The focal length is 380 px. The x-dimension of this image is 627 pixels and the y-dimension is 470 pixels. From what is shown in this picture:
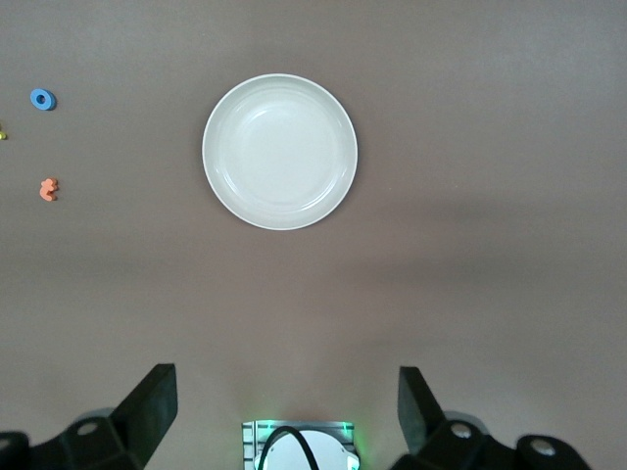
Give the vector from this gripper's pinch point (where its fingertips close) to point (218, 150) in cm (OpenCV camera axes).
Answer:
(-11.6, -17.3, 33.1)

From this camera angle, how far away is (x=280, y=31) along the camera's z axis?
1.511 feet

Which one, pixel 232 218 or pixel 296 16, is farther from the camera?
pixel 232 218

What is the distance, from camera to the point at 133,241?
0.544 m

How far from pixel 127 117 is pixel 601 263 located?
0.708 metres

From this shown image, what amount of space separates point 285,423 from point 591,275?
54.7 centimetres

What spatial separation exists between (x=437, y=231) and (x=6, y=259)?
63.0 cm

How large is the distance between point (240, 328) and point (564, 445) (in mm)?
535

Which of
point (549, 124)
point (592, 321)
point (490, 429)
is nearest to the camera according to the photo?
point (549, 124)

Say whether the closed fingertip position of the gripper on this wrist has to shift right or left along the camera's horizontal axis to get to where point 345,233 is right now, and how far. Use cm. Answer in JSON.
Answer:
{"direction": "right", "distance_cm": 5.3}

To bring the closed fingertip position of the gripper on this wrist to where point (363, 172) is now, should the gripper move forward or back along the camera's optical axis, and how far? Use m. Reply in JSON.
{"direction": "forward", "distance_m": 0.355}

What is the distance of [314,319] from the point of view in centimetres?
58.9

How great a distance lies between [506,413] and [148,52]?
0.781 m

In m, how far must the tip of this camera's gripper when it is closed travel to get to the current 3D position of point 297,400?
0.521

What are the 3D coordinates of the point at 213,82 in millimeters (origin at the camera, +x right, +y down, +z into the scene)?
(-130, -195, 478)

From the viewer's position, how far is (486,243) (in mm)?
553

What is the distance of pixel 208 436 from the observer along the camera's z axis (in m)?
0.659

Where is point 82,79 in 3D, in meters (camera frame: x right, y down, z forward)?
(-0.294, -0.198, 0.474)

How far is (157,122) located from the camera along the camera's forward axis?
0.492 metres

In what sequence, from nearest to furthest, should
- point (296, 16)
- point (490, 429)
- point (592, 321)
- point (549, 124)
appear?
1. point (296, 16)
2. point (549, 124)
3. point (592, 321)
4. point (490, 429)

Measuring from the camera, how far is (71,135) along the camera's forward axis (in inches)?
19.50

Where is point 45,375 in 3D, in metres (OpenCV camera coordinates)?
(-0.442, 0.227, 0.614)

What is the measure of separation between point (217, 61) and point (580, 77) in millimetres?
464

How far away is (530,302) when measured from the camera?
58.5 cm

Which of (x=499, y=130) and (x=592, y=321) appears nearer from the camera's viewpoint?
(x=499, y=130)

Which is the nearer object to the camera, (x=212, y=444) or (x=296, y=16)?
(x=296, y=16)

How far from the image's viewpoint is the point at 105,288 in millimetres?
567
